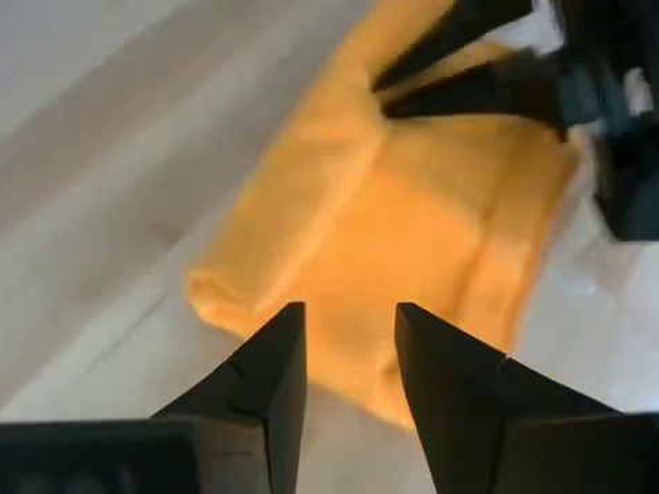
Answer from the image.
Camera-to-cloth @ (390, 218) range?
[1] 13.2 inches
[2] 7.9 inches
[2]
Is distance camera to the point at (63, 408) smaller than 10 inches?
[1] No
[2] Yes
[2]
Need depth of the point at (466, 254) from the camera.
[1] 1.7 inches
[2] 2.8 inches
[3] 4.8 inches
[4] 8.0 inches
[4]
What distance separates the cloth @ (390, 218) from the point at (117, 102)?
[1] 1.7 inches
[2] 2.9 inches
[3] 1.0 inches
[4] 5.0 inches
[4]
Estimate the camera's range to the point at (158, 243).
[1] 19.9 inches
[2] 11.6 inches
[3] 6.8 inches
[3]
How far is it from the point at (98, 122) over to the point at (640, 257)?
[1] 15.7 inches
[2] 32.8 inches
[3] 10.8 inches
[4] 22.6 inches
[3]
